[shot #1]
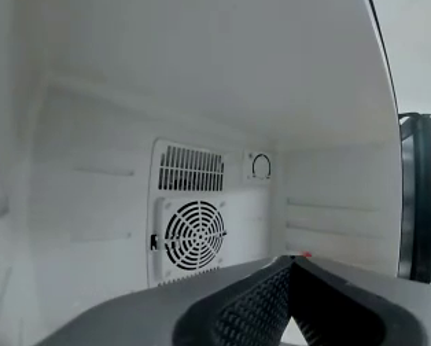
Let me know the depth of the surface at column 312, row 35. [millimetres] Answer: About 87 mm.
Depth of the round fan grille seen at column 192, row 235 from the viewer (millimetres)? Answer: About 243 mm.
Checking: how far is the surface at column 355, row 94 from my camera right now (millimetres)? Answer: About 135 mm.
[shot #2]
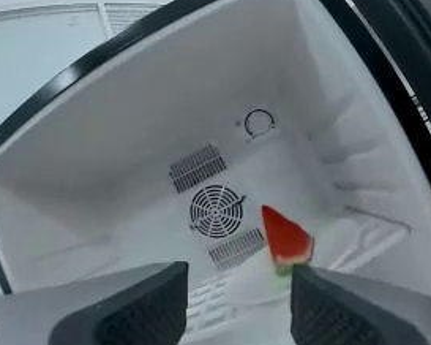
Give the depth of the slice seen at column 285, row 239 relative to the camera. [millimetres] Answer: About 218 mm.
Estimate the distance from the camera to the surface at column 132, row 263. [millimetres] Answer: About 391 mm.
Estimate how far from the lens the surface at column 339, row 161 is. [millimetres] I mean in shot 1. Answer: About 276 mm.
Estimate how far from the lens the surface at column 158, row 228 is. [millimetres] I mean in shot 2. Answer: About 388 mm.
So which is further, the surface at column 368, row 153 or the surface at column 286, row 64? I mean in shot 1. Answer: The surface at column 368, row 153.
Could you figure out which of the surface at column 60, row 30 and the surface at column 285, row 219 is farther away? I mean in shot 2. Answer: The surface at column 60, row 30.
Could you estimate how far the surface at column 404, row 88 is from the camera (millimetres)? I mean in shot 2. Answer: About 124 mm.
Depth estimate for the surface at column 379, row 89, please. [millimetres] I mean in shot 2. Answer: About 137 mm.
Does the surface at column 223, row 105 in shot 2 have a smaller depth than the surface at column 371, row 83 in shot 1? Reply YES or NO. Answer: NO.
